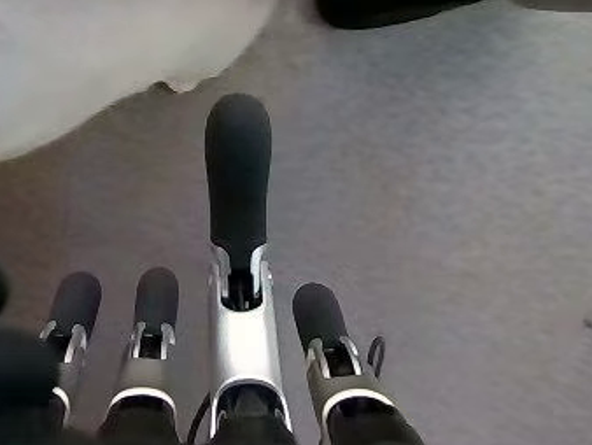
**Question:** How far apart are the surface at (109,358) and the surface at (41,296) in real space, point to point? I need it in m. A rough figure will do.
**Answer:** about 0.12 meters

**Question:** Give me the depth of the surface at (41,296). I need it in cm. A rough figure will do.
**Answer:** about 64 centimeters

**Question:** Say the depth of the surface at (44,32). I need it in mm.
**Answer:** about 208 millimeters

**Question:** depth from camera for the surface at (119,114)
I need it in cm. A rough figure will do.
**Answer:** about 56 centimeters

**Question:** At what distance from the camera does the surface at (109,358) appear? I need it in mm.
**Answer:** about 683 millimeters

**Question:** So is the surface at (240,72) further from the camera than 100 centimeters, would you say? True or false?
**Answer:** false

